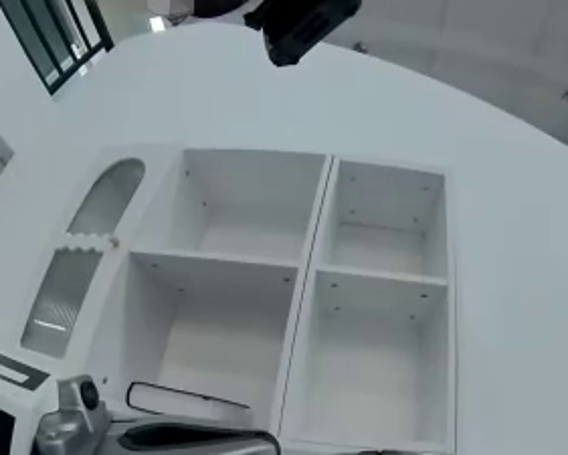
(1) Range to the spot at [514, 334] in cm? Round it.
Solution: 61 cm
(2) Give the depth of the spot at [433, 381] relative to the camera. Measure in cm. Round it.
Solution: 48 cm
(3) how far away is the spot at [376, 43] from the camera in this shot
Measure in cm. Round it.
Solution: 377 cm
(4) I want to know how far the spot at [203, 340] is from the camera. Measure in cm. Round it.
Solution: 78 cm
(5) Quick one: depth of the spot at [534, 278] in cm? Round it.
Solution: 70 cm
